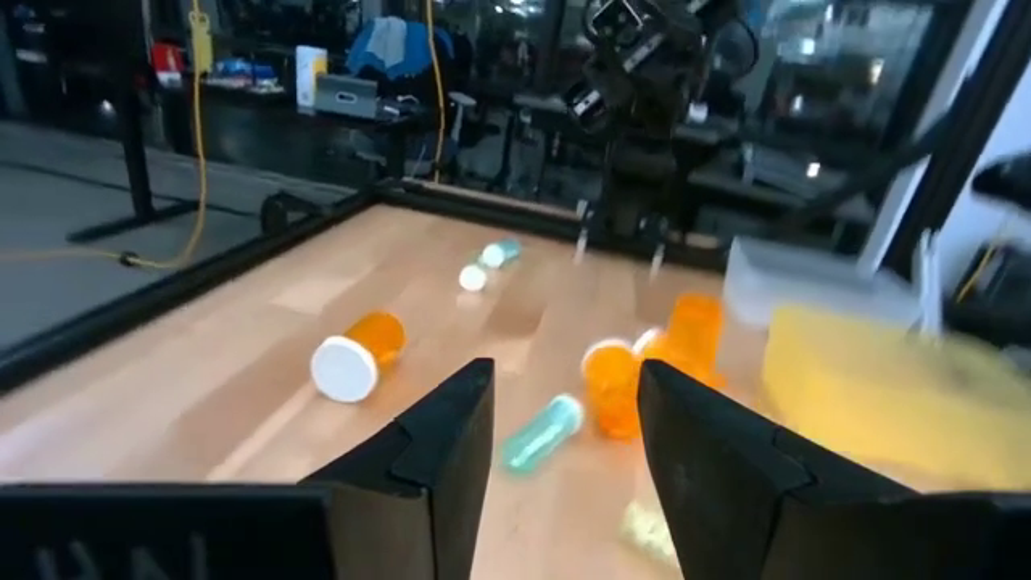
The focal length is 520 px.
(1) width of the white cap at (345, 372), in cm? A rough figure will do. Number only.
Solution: 5
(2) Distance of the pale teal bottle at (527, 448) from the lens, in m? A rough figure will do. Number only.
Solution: 0.32
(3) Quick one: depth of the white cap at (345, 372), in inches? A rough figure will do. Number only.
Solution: 14
